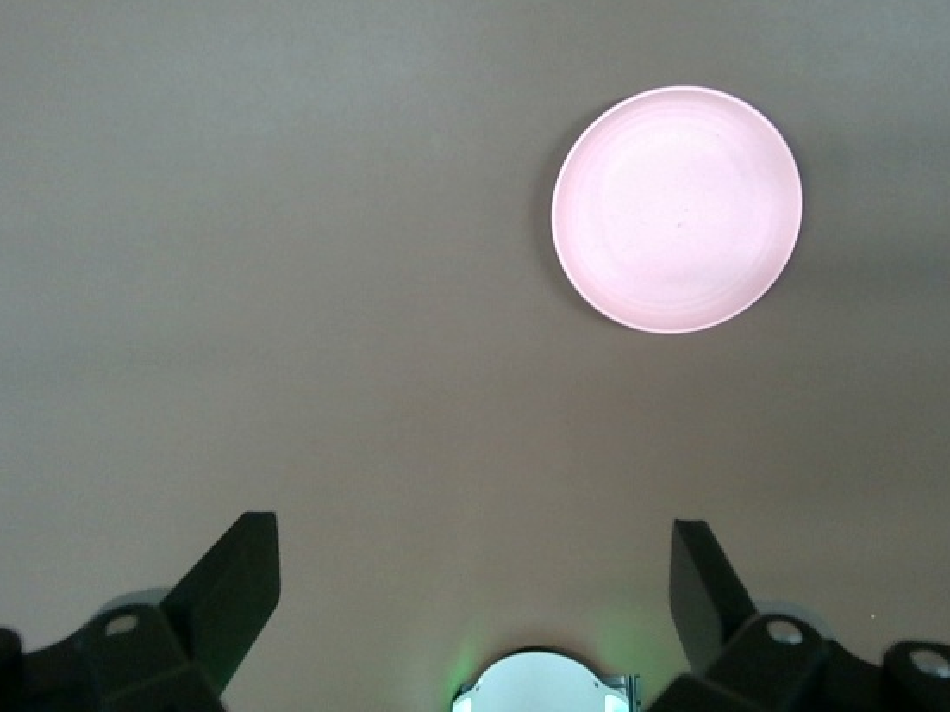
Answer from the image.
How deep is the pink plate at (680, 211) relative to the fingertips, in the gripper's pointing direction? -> About 400 mm.
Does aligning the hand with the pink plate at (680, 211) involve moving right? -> yes
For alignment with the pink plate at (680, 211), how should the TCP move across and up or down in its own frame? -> 144 mm right, 106 mm up.
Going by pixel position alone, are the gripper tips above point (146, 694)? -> Yes.
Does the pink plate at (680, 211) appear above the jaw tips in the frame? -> Yes.
